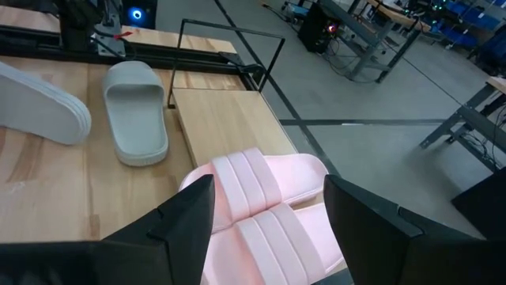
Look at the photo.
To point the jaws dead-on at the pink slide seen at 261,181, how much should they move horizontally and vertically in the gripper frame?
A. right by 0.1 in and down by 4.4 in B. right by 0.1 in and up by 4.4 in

A. right by 0.1 in and down by 4.4 in

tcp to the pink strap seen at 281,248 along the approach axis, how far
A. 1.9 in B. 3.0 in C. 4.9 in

C. 4.9 in

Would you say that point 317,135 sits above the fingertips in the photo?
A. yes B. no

A. yes

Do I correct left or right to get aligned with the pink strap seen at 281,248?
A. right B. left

A. right

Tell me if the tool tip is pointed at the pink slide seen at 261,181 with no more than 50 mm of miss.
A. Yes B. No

B. No

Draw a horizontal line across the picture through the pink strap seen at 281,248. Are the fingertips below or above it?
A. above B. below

A. above

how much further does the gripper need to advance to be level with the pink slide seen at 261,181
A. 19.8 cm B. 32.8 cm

A. 19.8 cm

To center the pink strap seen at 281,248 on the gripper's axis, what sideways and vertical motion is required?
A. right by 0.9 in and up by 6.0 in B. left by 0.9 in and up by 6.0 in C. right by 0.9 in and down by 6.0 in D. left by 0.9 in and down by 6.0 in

C. right by 0.9 in and down by 6.0 in

